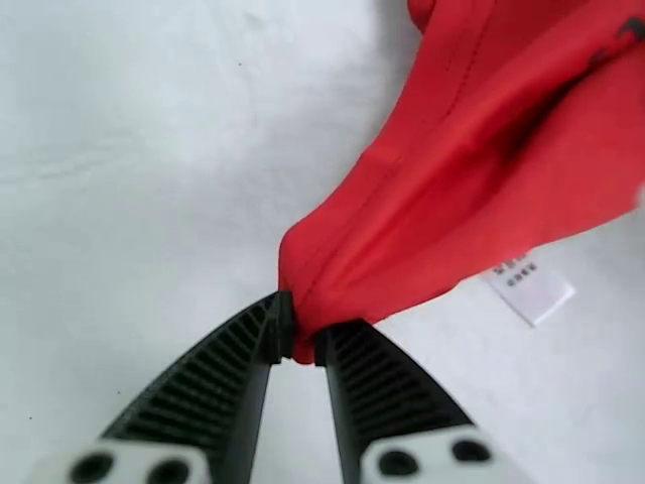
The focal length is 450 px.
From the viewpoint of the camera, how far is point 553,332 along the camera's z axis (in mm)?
182

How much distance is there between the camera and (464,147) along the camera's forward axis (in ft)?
0.454

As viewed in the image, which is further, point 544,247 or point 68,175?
point 68,175

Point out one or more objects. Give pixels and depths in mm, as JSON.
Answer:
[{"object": "small white label", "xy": [529, 287], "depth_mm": 181}]

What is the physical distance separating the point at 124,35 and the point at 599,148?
184mm

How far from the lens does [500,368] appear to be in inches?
7.42

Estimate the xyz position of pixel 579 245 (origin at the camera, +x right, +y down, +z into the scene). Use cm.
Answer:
(9.8, 0.1, 17.5)

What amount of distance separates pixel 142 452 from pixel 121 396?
16.9cm

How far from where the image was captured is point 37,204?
0.211 metres

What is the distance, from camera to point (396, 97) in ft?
0.578

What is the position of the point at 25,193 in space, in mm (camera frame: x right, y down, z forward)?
(-137, -23, 211)

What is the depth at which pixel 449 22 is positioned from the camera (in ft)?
0.501

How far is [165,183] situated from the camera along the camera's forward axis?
19.9 cm

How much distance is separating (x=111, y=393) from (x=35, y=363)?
0.139 feet

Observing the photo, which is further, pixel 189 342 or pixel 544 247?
pixel 189 342

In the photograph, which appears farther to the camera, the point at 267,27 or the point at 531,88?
the point at 267,27

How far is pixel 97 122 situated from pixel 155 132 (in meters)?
0.027

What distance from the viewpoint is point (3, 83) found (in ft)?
0.667
